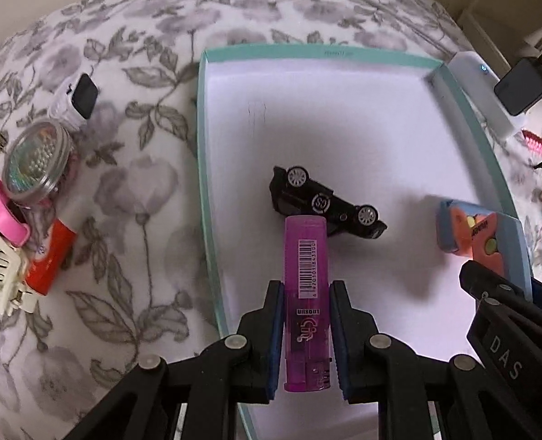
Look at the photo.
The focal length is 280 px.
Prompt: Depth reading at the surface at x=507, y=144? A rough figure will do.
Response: 0.22 m.

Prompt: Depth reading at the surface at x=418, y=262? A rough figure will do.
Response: 0.17 m.

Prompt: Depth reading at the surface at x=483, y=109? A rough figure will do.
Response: 0.23 m.

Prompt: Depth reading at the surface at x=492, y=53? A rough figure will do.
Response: 0.30 m.

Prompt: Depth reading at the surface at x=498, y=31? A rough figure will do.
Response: 0.35 m.

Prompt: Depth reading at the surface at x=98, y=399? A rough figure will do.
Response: 0.13 m.

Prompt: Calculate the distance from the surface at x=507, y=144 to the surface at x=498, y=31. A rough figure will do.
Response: 0.41 m.

